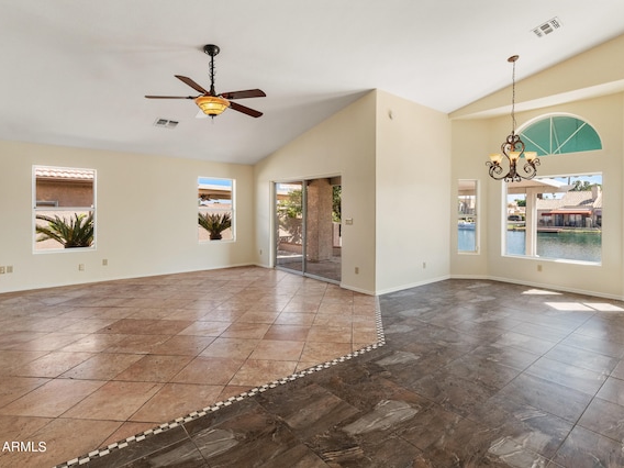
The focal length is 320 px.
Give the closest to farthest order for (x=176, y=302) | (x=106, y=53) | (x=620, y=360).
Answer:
(x=620, y=360) < (x=106, y=53) < (x=176, y=302)

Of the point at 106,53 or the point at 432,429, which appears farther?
the point at 106,53

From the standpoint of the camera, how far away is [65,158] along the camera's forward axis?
6.32 m

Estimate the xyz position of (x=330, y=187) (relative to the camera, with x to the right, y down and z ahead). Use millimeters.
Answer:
(477, -1197, 8335)

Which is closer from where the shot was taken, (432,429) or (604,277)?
(432,429)

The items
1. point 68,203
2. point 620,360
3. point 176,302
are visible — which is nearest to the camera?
point 620,360

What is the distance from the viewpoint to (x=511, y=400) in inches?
94.5

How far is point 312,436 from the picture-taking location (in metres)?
2.05

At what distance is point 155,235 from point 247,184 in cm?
260

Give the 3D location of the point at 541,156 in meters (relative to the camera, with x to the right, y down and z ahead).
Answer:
(4.26, -1.44, 5.92)

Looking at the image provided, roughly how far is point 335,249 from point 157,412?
270 inches

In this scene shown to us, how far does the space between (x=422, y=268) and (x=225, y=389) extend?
4.63 metres

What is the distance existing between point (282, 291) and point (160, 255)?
129 inches

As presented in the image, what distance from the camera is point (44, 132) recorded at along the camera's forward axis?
18.6 feet

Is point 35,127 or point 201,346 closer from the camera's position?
point 201,346

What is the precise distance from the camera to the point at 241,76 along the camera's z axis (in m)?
4.42

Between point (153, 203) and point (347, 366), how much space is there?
5.96m

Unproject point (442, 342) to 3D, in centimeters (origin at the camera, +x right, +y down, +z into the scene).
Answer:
(143, 118, 351)

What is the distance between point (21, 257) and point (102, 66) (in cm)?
411

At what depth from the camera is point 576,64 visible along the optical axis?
4.82m

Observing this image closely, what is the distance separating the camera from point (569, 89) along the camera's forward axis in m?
4.90

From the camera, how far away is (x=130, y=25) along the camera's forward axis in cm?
331

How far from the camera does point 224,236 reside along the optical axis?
8457 millimetres
